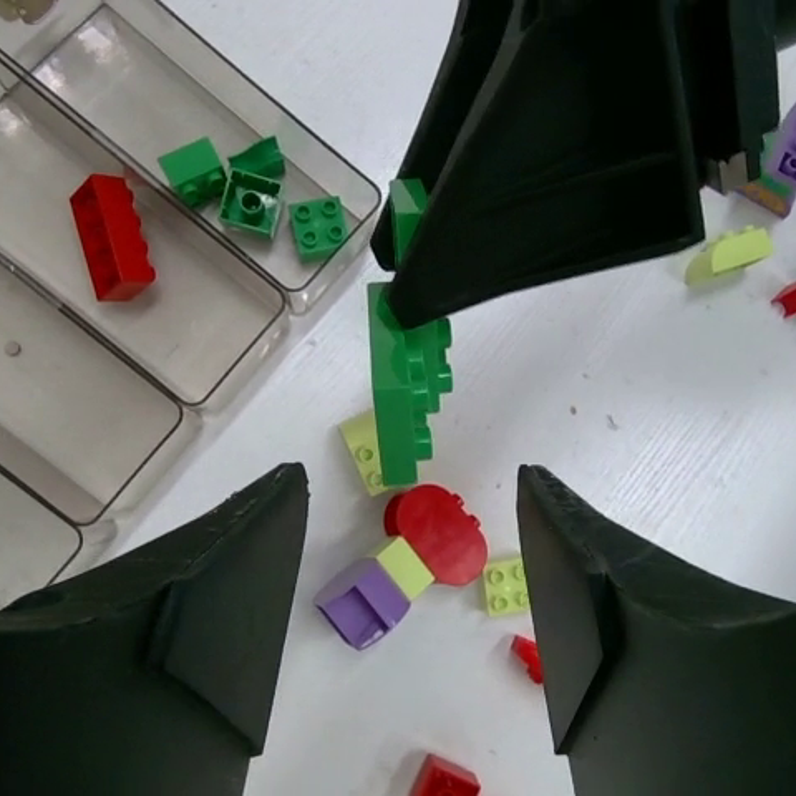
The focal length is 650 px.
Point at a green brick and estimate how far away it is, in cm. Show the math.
Position in the image: (193, 169)
Edges: (170, 186), (221, 161)
Apparent span = sqrt((221 - 170)^2 + (186 - 161)^2) = 57 px
True span ≈ 3.2 cm
Distance from the camera = focal length * true span / apparent span = 650 * 3.2 / 57 = 36.5 cm
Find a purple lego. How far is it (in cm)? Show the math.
Position in the image: (364, 604)
Edges: (335, 626), (390, 581)
Apparent span = sqrt((390 - 335)^2 + (626 - 581)^2) = 71 px
True span ≈ 3.7 cm
Distance from the camera = focal length * true span / apparent span = 650 * 3.7 / 71 = 33.9 cm
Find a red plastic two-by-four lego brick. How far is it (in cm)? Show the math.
Position in the image: (105, 216)
Edges: (94, 174), (129, 299)
Apparent span = sqrt((129 - 94)^2 + (299 - 174)^2) = 130 px
True span ≈ 6.9 cm
Distance from the camera = focal length * true span / apparent span = 650 * 6.9 / 130 = 34.5 cm
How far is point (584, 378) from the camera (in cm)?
42.9
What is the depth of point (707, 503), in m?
0.435
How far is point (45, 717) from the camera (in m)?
0.056
